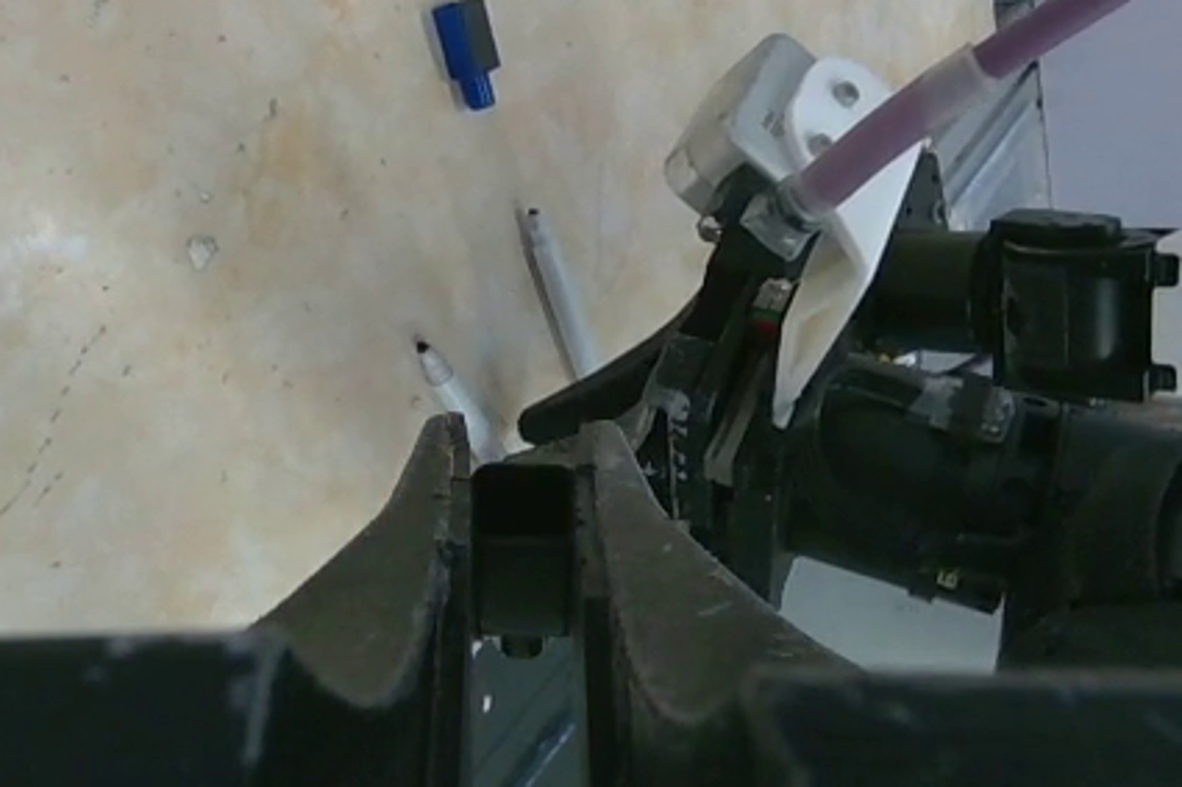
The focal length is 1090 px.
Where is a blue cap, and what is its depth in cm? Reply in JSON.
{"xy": [463, 23], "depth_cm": 32.9}
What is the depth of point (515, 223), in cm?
37.1
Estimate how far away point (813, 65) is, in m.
0.234
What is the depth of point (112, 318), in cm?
26.3
